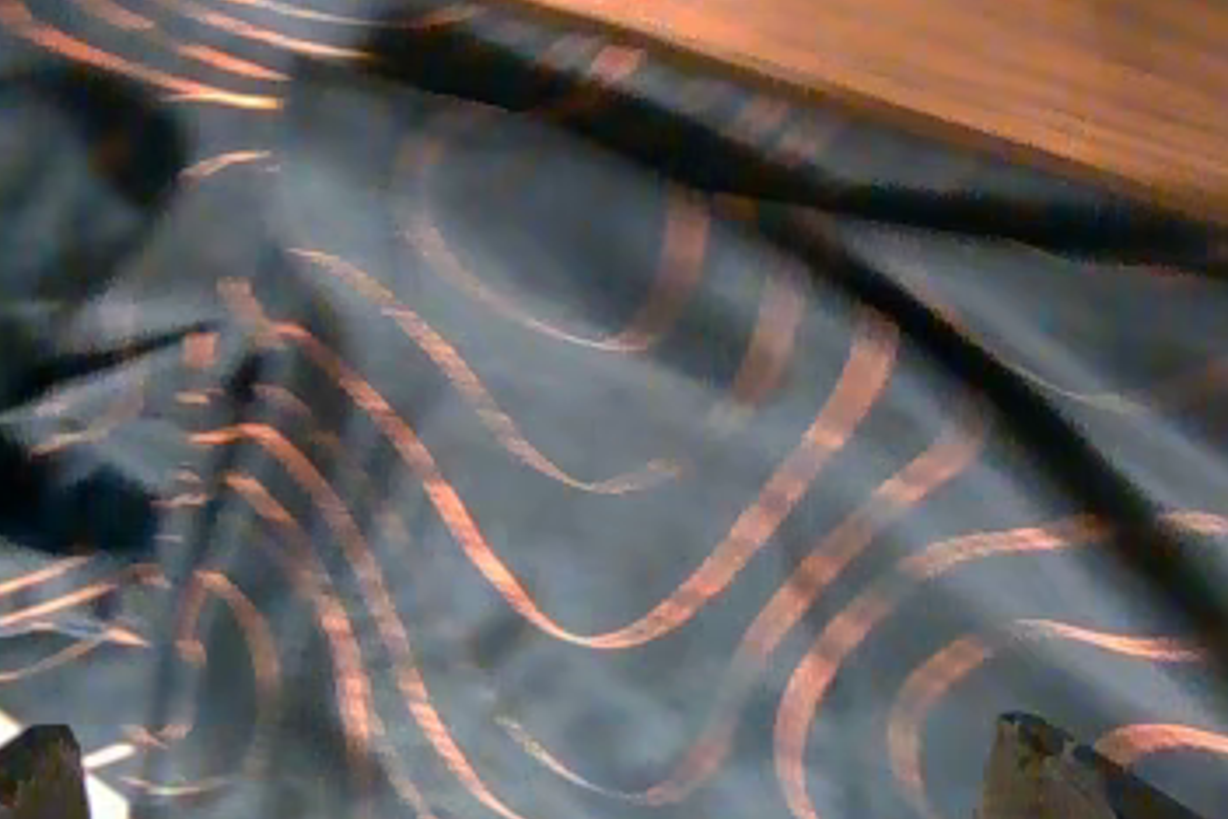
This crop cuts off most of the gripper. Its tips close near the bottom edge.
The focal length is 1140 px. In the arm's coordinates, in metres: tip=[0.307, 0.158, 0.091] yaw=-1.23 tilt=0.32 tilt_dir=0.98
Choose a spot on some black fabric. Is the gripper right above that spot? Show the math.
Black fabric: at (491, 432)
Where the gripper would land: (646, 502)
Error right in the picture ≈ -0.027 m
Error up in the picture ≈ 0.011 m
Picture right, in the arm's axes = (cos(yaw), sin(yaw)) = (cos(-1.23), sin(-1.23)) = (0.334, -0.942)
Picture up, in the arm's axes = (-sin(yaw), cos(yaw)) = (0.942, 0.334)
Move = error right · picture right + error up · picture up = -0.027 · (0.334, -0.942) + 0.011 · (0.942, 0.334) = (0.001, 0.029) m
Target = tip + move = (0.307, 0.158) + (0.001, 0.029) = (0.308, 0.187) m
Distance to move = √(0.001² + 0.029²) = 0.029 m
Lined up (within 0.02 m)? 0.029 ≥ 0.02, so no
